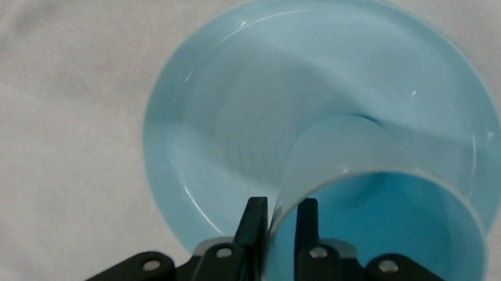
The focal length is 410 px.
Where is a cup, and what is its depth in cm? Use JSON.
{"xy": [389, 216], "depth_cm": 20.6}
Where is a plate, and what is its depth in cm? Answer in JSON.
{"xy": [241, 100], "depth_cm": 21.6}
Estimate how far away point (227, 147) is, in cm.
22.6
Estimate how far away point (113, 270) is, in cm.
10.9
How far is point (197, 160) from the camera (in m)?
0.23
